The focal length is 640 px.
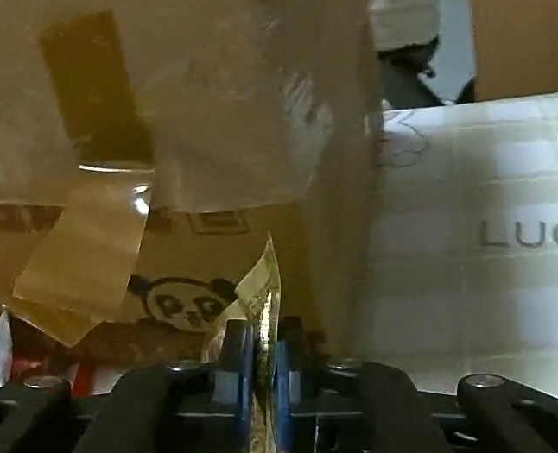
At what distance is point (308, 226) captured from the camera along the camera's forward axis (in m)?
0.23

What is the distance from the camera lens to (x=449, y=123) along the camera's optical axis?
0.43 metres

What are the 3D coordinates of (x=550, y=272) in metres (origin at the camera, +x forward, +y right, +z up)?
(0.303, 0.135, -0.024)

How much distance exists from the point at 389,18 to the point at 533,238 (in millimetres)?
543

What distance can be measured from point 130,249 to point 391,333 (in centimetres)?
14.3

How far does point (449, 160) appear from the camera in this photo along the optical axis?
39.4 centimetres

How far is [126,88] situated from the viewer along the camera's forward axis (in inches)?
7.89

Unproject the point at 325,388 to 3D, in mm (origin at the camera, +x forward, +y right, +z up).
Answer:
(101, 7, -26)

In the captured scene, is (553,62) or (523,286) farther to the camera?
(553,62)

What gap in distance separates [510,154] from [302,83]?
219 millimetres

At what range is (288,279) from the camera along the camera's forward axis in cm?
24.3

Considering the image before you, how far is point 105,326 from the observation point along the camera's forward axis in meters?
0.29

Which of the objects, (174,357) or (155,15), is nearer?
(155,15)

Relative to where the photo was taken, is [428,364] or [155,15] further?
[428,364]

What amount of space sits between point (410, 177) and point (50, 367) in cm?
23.5

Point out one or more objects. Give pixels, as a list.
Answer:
- gold foil packet [262, 316]

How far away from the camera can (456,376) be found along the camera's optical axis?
27.1 cm

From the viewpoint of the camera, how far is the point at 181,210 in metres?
0.23
